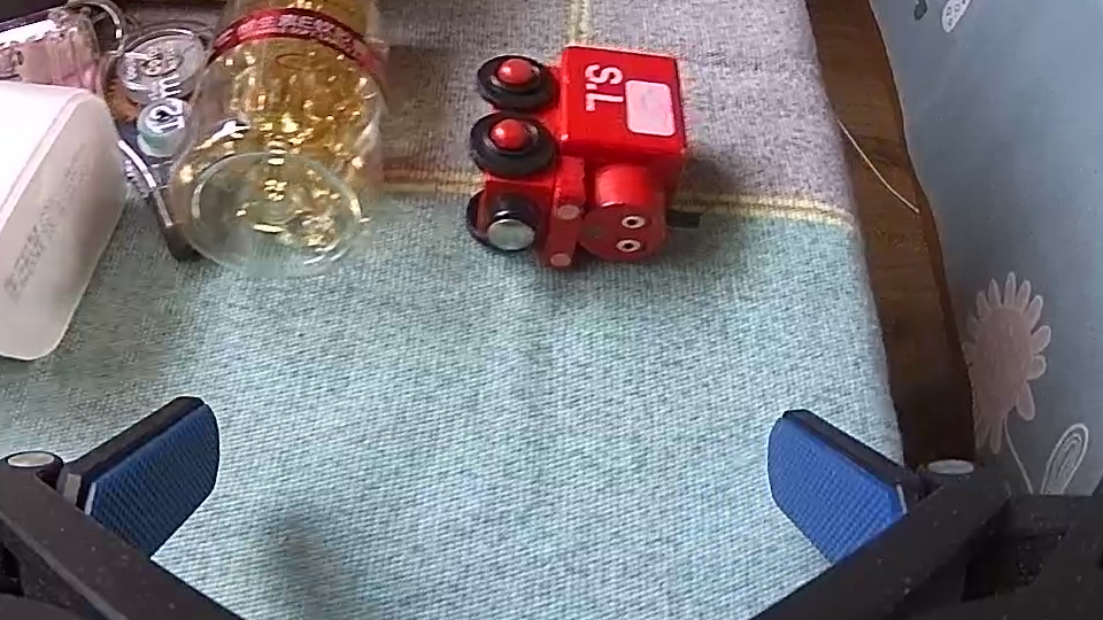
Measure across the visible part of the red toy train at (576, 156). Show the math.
Actual size ≈ 4.7 cm
Endpoints: (472, 153), (683, 160)
Apparent size = √((683 − 472)² + (160 − 153)²) = 211 px
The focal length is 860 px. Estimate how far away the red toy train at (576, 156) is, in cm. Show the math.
Distance from the camera = focal length × actual size / apparent size = 860 × 4.7 / 211 = 19.2 cm
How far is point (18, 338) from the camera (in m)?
0.164
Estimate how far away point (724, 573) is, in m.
0.150
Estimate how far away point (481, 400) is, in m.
0.176
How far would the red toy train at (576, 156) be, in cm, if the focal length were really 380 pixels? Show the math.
Distance from the camera = focal length × actual size / apparent size = 380 × 4.7 / 211 = 8.5 cm
